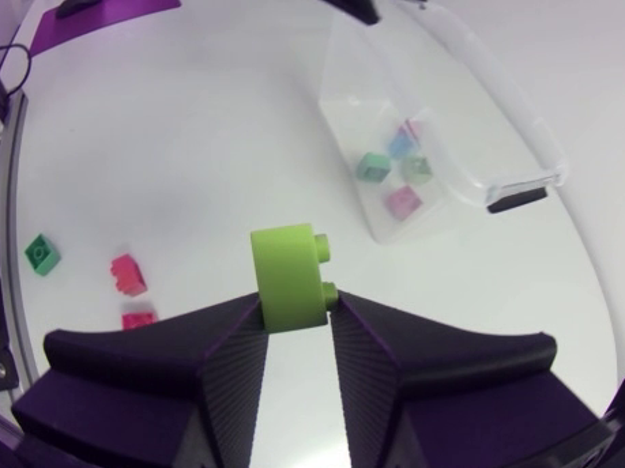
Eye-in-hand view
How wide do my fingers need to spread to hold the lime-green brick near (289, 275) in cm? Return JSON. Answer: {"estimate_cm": 1.9}
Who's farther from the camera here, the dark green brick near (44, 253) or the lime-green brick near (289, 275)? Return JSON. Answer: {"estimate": "dark green brick"}
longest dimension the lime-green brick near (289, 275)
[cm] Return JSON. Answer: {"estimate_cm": 3.3}
